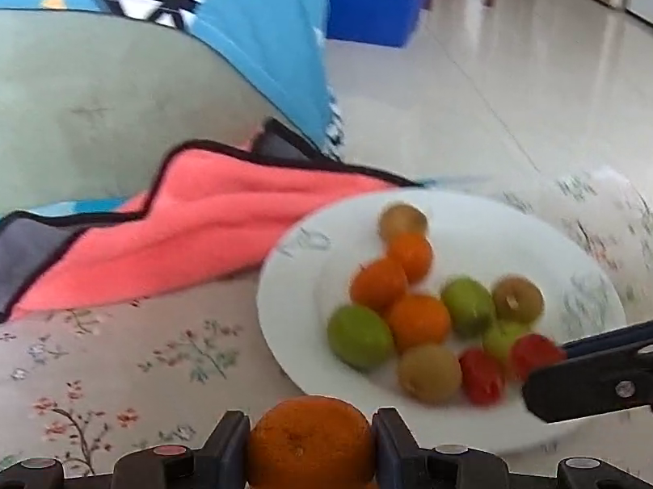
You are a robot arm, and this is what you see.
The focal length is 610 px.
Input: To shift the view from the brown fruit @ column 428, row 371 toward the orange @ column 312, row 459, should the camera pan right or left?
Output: Left.
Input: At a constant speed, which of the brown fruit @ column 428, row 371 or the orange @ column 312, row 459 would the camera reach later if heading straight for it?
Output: The brown fruit.
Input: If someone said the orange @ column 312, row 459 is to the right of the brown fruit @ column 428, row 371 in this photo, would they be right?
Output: No.
